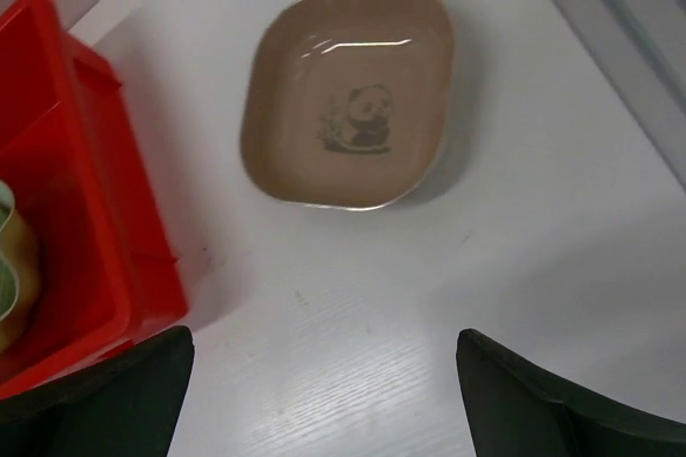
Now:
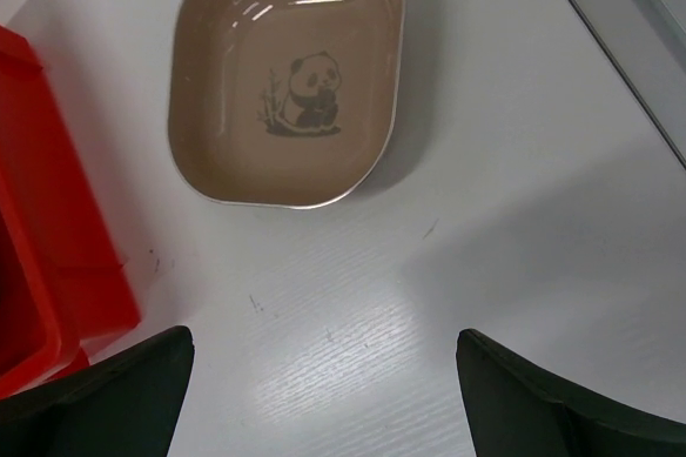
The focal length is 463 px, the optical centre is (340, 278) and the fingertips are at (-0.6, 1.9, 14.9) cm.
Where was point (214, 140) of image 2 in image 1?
[276, 151]
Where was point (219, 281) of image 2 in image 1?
[267, 277]
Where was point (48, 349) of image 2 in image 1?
[112, 326]
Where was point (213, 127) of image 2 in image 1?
[276, 141]
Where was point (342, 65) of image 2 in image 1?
[395, 96]
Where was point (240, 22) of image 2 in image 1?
[310, 54]
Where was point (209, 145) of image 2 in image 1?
[272, 155]
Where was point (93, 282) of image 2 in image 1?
[153, 271]
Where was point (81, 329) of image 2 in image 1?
[145, 309]
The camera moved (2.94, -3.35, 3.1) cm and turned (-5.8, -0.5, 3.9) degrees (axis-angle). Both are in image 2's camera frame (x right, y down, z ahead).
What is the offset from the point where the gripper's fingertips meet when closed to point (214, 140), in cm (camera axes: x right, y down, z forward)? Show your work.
Match in image 1: (276, 151)
Lens distortion: small
With the camera's turn undone = (276, 151) rotated by (5.8, 0.5, -3.9) degrees = (268, 104)
Disparity in x = 268 − 214 = 54 px
Pixels from centre = 268 − 340 = -72 px
Depth = (focal length × move right − pixels from centre × move ahead) / disparity = (463 × 2.94 − (-72) × 3.1) / 54 = (1361.22 − (-223.2)) / 54 = 1584.42 / 54 = 29.3 cm
Right of the camera = (x − centre x) × depth / focal length = (214 − 340) × 29.3 / 463 = -8.0 cm
Down from the camera = (y − centre y) × depth / focal length = (140 − 278) × 29.3 / 463 = -8.7 cm
From the fingertips = (right, down, depth) − fingertips = (-8.0, -8.7, 29.3) − (-0.6, 1.9, 14.9) = (-7.4, -10.6, 14.4) cm
Between the fingers? no
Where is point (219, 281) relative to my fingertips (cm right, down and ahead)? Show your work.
Match in image 1: (267, 277)
Lens distortion: small
With the camera's turn undone = (267, 277) rotated by (5.8, 0.5, -3.9) degrees = (269, 235)
Disparity in x = 269 − 219 = 50 px
Pixels from centre = 269 − 340 = -71 px
Depth = (focal length × move right − pixels from centre × move ahead) / disparity = (463 × 2.94 − (-71) × 3.1) / 50 = (1361.22 − (-220.1)) / 50 = 1581.32 / 50 = 31.6 cm
Right of the camera = (x − centre x) × depth / focal length = (219 − 340) × 31.6 / 463 = -8.3 cm
Down from the camera = (y − centre y) × depth / focal length = (281 − 278) × 31.6 / 463 = 0.2 cm
From the fingertips = (right, down, depth) − fingertips = (-8.3, 0.2, 31.6) − (-0.6, 1.9, 14.9) = (-7.7, -1.7, 16.7) cm
Between the fingers? no
